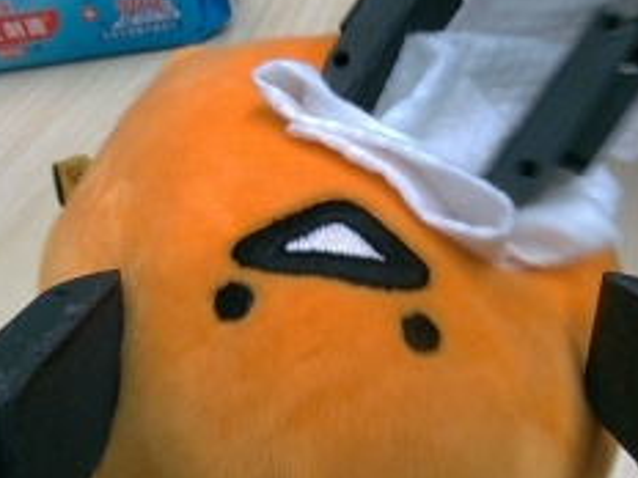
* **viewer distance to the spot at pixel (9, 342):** 6.8 cm.
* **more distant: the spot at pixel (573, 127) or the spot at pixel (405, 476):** The spot at pixel (573, 127).
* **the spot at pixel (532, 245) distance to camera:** 10.5 cm.
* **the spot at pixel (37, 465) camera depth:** 6.3 cm.
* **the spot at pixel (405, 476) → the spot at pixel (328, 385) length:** 1.6 cm.
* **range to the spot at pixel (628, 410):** 8.2 cm.
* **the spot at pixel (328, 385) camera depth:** 8.6 cm.
